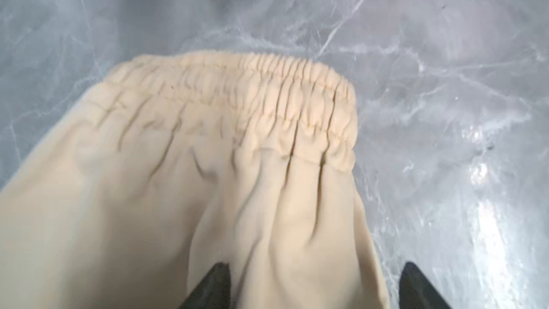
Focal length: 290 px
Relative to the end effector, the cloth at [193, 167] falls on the left.
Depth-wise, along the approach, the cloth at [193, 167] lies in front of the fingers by 2.1 in.
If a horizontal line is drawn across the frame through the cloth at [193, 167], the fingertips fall below it.
